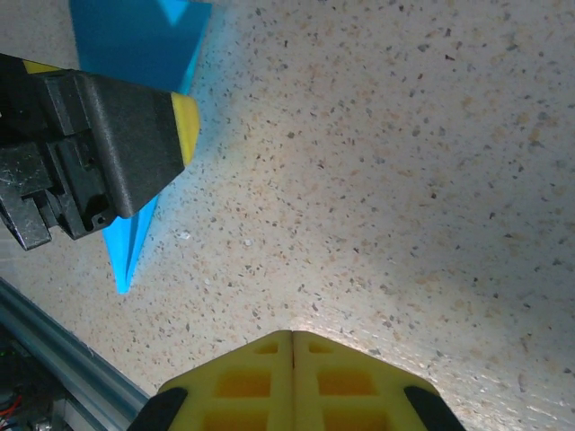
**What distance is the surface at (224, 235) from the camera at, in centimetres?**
around 20.7 centimeters

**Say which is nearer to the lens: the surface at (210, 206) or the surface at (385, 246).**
the surface at (385, 246)

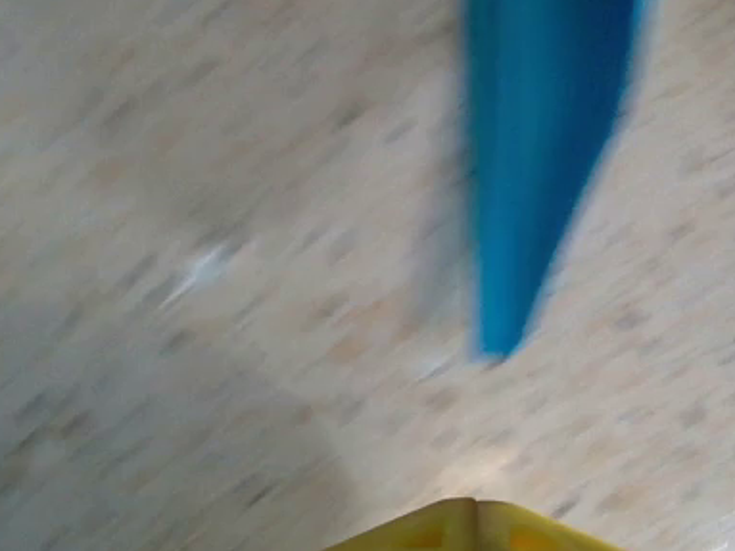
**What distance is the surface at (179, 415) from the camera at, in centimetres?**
around 9.7 centimeters

